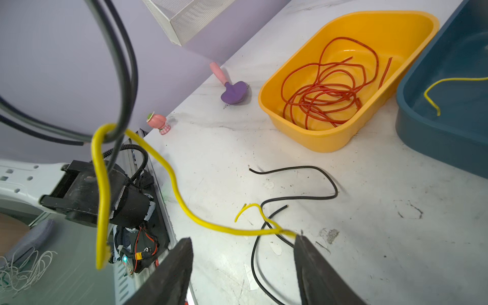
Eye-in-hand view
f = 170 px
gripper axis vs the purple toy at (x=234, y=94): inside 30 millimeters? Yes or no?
Yes.
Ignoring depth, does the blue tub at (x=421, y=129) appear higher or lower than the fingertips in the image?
Higher.
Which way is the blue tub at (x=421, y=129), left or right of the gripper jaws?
Right.
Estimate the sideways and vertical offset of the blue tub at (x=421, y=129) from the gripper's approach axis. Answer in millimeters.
190 millimeters right, 23 millimeters up.
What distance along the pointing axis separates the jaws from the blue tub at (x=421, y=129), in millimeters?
About 104 millimeters.
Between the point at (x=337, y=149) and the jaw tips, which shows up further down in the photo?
The jaw tips.
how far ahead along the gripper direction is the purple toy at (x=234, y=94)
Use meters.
About 0.381 meters.
